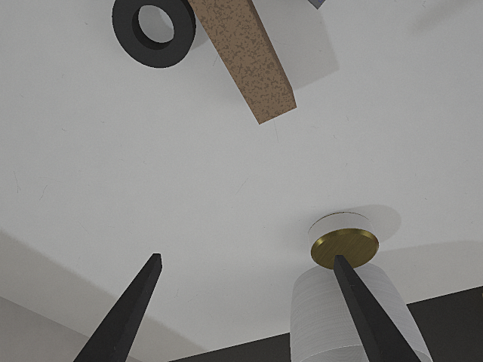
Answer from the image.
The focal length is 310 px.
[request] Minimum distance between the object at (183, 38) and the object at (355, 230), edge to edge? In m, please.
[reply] 0.254
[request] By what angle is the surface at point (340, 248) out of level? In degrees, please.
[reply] 0
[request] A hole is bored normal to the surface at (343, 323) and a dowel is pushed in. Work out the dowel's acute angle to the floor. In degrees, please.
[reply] 2
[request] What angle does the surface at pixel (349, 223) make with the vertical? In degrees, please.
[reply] 0
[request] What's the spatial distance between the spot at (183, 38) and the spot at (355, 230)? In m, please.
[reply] 0.279
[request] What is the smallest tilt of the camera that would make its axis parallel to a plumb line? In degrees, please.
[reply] 41
